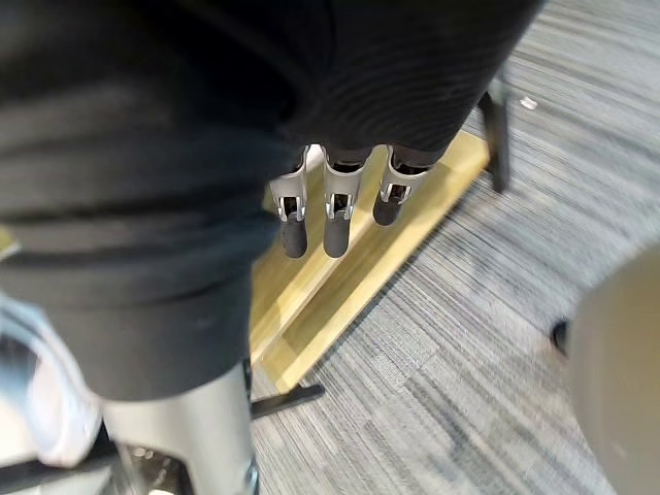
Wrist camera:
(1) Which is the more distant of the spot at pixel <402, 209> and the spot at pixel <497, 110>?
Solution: The more distant is the spot at pixel <402, 209>.
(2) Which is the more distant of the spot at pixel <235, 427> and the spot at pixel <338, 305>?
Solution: The more distant is the spot at pixel <338, 305>.
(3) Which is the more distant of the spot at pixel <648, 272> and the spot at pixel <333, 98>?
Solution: The more distant is the spot at pixel <648, 272>.
